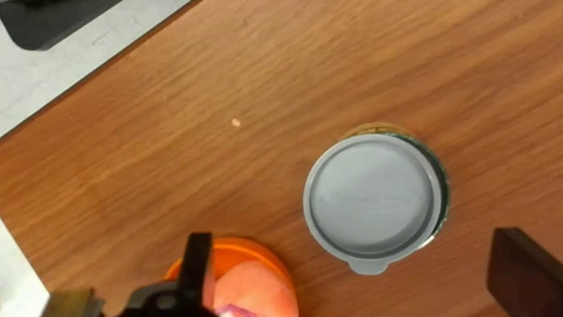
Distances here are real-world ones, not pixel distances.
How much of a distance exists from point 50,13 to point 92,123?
0.347 feet

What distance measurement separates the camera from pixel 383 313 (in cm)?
32.1

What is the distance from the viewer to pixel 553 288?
0.124 metres

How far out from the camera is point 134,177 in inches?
13.17

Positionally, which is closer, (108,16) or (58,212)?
(58,212)

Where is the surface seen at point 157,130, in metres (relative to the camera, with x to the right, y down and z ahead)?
(-0.080, -0.018, 0.327)

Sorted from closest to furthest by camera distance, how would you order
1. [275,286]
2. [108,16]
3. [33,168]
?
[275,286] → [33,168] → [108,16]

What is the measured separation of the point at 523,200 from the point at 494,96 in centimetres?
6.3

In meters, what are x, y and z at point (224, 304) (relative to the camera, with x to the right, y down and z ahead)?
(-0.033, 0.083, 0.283)

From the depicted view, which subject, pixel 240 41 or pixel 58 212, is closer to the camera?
pixel 240 41

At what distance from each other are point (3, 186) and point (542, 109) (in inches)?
13.74

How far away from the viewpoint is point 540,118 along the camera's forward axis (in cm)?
29.0

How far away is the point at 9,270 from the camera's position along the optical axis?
1.228 meters

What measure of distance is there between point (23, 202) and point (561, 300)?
1.110 feet

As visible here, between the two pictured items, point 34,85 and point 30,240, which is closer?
point 30,240

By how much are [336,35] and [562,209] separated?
0.163 metres

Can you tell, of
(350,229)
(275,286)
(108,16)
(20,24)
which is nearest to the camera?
(350,229)

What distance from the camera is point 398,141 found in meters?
0.246

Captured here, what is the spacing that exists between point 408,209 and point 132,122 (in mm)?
182

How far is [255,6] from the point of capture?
0.305m

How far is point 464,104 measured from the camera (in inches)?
11.61

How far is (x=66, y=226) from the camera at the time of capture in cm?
34.8

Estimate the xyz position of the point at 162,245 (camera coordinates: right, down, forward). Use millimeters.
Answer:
(-81, 59, 339)
